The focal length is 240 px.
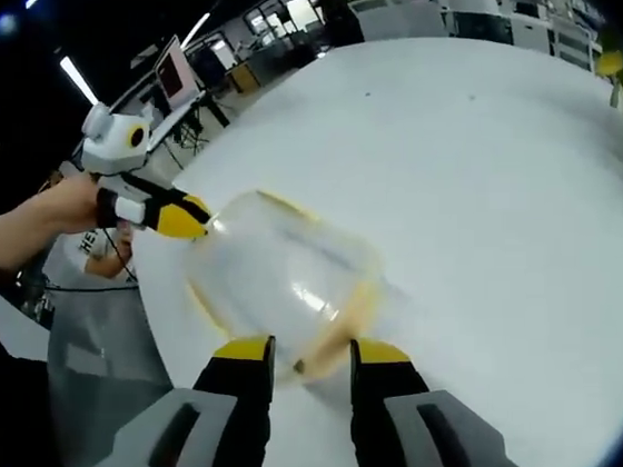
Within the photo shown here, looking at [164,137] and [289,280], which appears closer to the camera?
[289,280]

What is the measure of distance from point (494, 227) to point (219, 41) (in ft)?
20.287

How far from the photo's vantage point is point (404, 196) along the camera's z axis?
236 millimetres

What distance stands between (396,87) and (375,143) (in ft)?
0.685

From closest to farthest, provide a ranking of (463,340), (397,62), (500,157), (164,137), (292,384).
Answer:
1. (463,340)
2. (292,384)
3. (500,157)
4. (397,62)
5. (164,137)

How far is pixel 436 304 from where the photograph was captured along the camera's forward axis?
0.163 metres

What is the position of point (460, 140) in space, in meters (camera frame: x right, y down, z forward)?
(0.192, -0.120, 0.244)

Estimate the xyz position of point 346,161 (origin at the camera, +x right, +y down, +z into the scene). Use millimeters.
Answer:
(48, -98, 309)

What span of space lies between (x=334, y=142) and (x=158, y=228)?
0.280 metres

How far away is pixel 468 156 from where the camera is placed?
0.740 ft

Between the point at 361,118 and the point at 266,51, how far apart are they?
15.947 feet

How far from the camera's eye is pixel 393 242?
0.695 feet

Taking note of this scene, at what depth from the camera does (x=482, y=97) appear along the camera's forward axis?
27.4 centimetres

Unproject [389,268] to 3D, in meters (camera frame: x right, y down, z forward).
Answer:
(0.069, 0.031, 0.199)

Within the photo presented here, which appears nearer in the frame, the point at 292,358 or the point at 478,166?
the point at 292,358

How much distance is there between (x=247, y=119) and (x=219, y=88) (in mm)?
4887

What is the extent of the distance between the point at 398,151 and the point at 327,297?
8.02 inches

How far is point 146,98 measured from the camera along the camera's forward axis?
354.9 centimetres

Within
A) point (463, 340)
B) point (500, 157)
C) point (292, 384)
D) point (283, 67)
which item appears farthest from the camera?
point (283, 67)

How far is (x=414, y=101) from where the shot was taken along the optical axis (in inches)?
13.16

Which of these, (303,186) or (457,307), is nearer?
(457,307)

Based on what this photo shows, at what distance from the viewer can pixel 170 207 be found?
188mm

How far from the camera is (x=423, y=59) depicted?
17.59 inches
